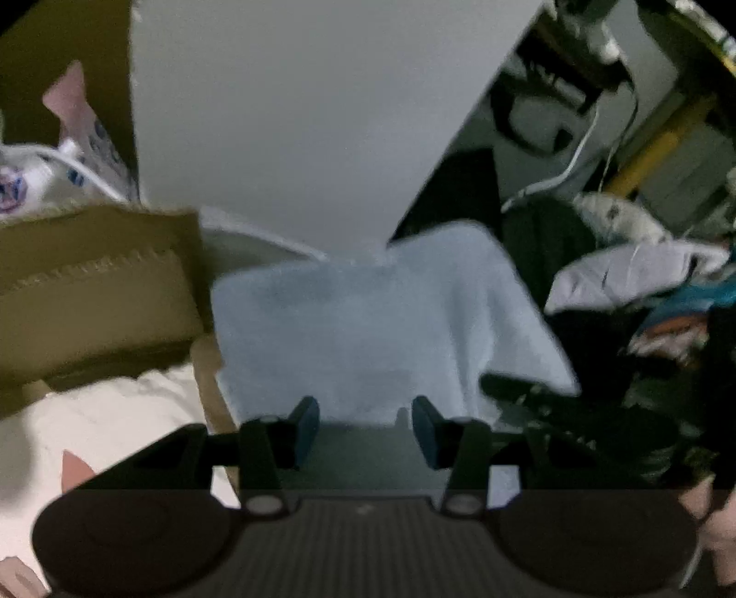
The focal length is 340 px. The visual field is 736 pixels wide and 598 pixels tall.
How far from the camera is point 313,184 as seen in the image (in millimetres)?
231

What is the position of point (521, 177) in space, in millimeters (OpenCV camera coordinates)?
(258, -249, 488)

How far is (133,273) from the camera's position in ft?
0.577

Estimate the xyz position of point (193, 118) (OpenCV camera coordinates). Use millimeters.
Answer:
(-91, -110, 139)

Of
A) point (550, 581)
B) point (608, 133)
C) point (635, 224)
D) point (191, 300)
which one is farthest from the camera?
point (635, 224)

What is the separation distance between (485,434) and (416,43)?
0.200 m

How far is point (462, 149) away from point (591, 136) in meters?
0.286

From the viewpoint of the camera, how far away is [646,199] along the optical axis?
1213 mm

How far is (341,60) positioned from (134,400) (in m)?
0.332

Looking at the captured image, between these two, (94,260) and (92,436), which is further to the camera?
(92,436)

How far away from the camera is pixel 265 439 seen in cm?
8.8

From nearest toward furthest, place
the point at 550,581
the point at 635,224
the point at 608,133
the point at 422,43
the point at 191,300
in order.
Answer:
1. the point at 550,581
2. the point at 422,43
3. the point at 191,300
4. the point at 608,133
5. the point at 635,224

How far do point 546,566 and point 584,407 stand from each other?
138mm

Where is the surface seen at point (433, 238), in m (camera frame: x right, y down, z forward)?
(0.051, -0.067, 0.250)

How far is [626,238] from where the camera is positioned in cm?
60.7

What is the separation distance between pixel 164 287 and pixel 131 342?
0.356ft

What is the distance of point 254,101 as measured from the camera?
0.483 ft

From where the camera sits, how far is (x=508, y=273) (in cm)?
23.5

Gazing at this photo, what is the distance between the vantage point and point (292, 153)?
0.195 meters

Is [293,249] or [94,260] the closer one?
[94,260]

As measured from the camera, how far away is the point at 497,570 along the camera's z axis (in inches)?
1.59

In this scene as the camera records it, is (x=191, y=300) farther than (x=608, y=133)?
No

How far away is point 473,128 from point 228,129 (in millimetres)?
404
